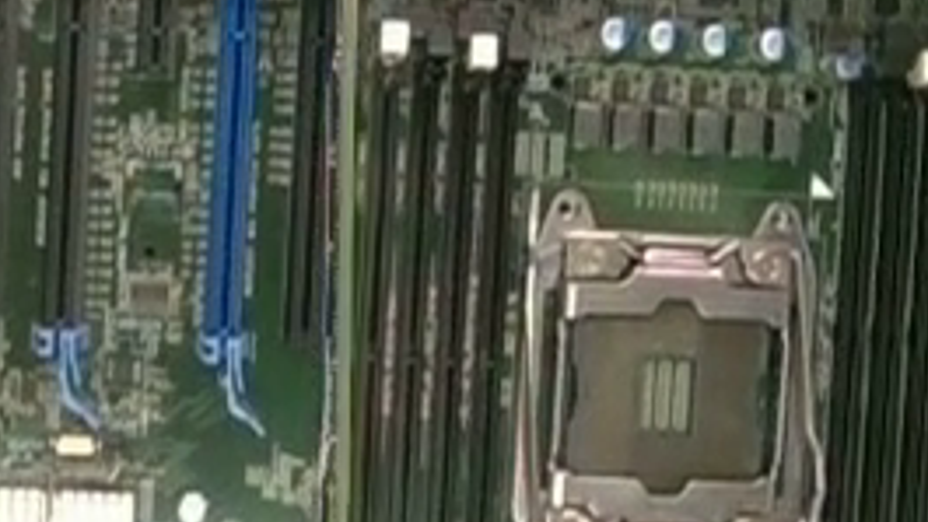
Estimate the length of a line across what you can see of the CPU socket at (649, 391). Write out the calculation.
Actual size ≈ 7.7 cm
Edge pixels: (521, 387), (811, 398)
Apparent size = √((811 - 521)² + (398 - 387)²) = 290 px
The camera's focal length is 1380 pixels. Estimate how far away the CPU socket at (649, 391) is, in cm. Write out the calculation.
Distance = focal length × actual size / apparent size = 1380 × 7.7 / 290 = 36.6 cm
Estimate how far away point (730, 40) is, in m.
0.36
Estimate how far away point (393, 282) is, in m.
0.35
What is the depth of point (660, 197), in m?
0.36
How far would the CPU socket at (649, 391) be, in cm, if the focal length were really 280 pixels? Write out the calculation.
Distance = focal length × actual size / apparent size = 280 × 7.7 / 290 = 7.4 cm
